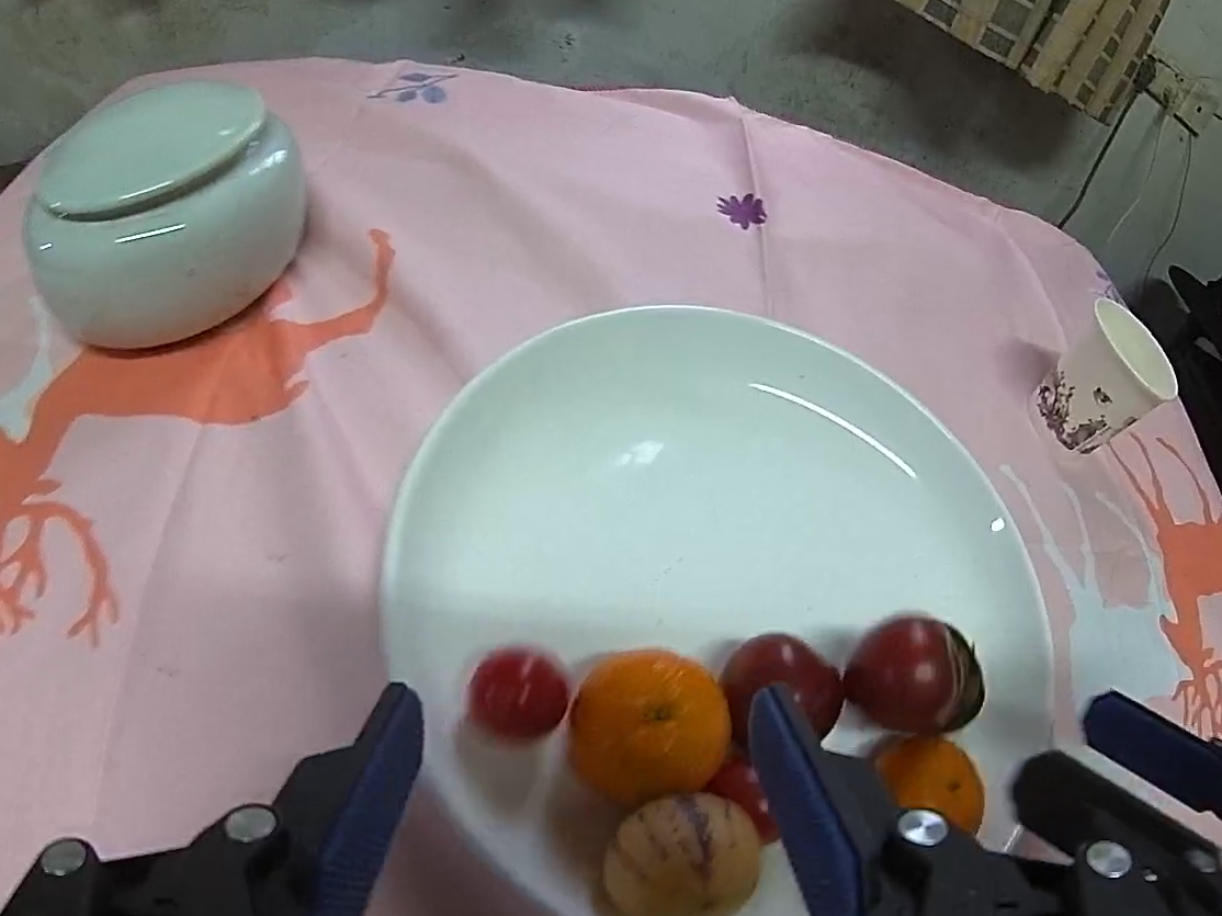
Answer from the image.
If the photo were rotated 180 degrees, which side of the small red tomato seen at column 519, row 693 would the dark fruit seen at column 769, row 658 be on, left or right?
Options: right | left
left
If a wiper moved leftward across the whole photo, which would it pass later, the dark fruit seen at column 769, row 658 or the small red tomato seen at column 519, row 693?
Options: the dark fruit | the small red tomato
the small red tomato
